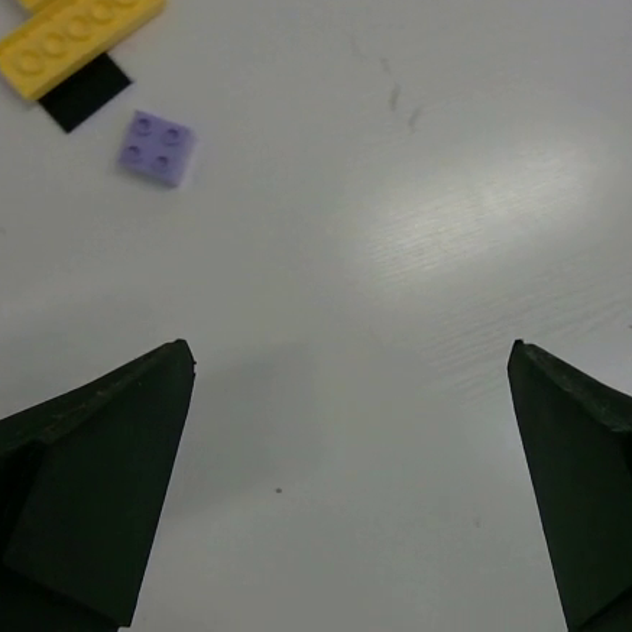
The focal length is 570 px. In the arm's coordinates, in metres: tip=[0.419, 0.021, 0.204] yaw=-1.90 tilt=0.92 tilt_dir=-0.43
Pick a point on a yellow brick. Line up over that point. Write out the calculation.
Yellow brick: at (106, 6)
Spot straight below the gripper: (320, 329)
Offset right in the image ≈ -0.120 m
Offset up in the image ≈ 0.183 m
Image right, in the arm's axes = (cos(yaw), sin(yaw)) = (cos(-1.90), sin(-1.90)) = (-0.323, -0.946)
Image up, in the arm's axes = (-sin(yaw), cos(yaw)) = (0.946, -0.323)
Move = offset right * image right + offset up * image up = -0.120 * (-0.323, -0.946) + 0.183 * (0.946, -0.323) = (0.212, 0.054) m
Goal = tip + move = (0.419, 0.021) + (0.212, 0.054) = (0.631, 0.075) m
Distance to move = sqrt(0.212^2 + 0.054^2) = 0.219 m
Lined up before the move (within 0.02 m)? 0.219 >= 0.02, so no
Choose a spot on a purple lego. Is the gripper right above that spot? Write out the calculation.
Purple lego: at (158, 146)
Spot straight below the gripper: (320, 329)
Offset right in the image ≈ -0.089 m
Offset up in the image ≈ 0.103 m
Image right, in the arm's axes = (cos(yaw), sin(yaw)) = (cos(-1.90), sin(-1.90)) = (-0.323, -0.946)
Image up, in the arm's axes = (-sin(yaw), cos(yaw)) = (0.946, -0.323)
Move = offset right * image right + offset up * image up = -0.089 * (-0.323, -0.946) + 0.103 * (0.946, -0.323) = (0.126, 0.051) m
Goal = tip + move = (0.419, 0.021) + (0.126, 0.051) = (0.545, 0.072) m
Distance to move = sqrt(0.126^2 + 0.051^2) = 0.136 m
Lined up (within 0.02 m)? 0.136 >= 0.02, so no
